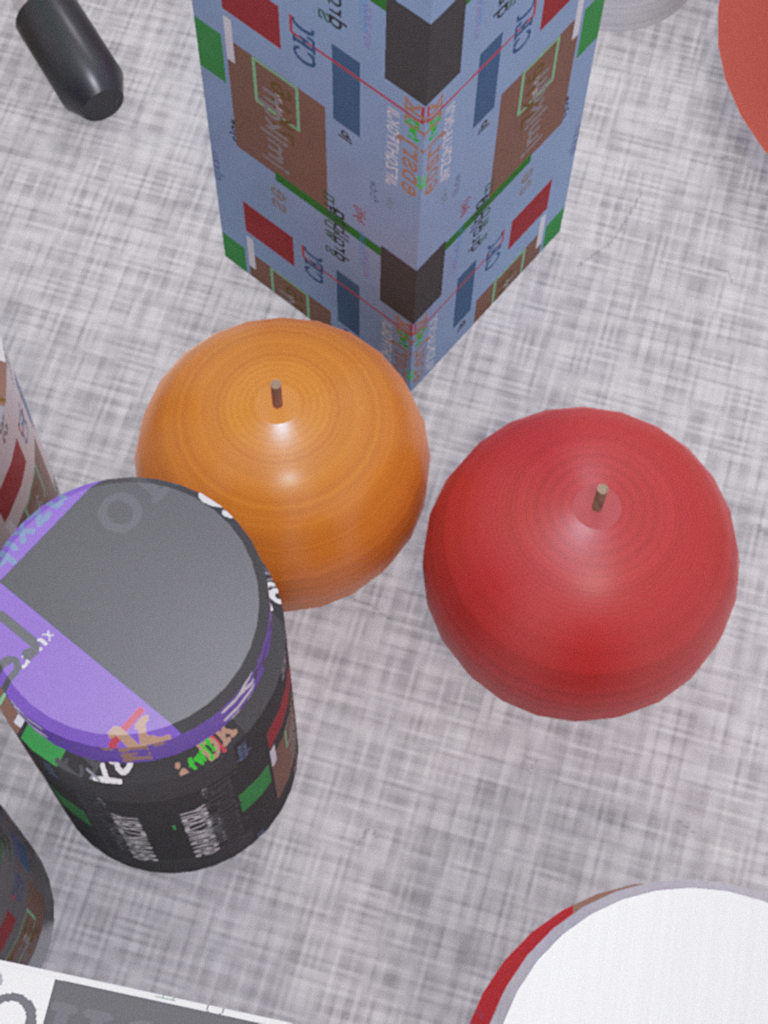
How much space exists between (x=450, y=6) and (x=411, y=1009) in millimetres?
232

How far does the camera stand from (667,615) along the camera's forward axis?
406 mm

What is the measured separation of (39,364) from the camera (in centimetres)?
49.7

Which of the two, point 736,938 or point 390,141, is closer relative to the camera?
point 736,938

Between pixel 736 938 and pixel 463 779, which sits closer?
pixel 736 938

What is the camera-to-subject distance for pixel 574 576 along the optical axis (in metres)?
0.402

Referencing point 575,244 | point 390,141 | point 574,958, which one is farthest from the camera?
point 575,244

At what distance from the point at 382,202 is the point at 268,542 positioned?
83 mm

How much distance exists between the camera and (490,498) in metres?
0.413

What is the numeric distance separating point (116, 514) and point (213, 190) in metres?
0.187

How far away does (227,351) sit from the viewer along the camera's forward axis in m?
0.429

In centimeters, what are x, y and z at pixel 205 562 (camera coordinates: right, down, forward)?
(-3.5, 1.0, 35.4)

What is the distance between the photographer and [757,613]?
1.546ft

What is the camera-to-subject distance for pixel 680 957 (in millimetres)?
304

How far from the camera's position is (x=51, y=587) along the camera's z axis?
1.154 feet

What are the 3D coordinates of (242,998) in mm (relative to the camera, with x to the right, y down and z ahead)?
(-34, 117, 431)

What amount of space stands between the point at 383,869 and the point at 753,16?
27.0 centimetres
